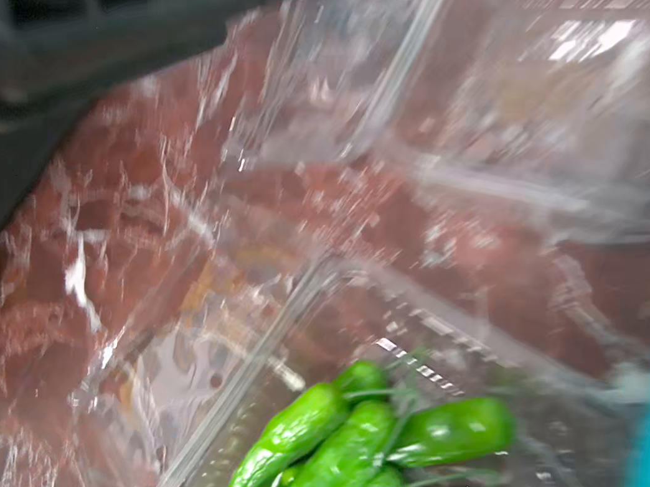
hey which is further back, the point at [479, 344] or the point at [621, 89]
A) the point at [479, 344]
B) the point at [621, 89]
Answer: B
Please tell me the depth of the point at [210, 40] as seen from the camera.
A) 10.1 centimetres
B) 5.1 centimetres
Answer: A
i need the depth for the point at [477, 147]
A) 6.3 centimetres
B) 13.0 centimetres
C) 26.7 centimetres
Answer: C
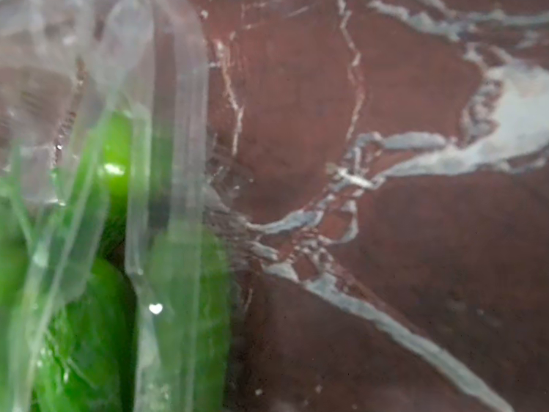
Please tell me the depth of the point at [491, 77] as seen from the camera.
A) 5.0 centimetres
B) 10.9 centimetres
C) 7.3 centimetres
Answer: B
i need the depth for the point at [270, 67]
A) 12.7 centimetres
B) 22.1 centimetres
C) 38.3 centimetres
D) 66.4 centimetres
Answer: A
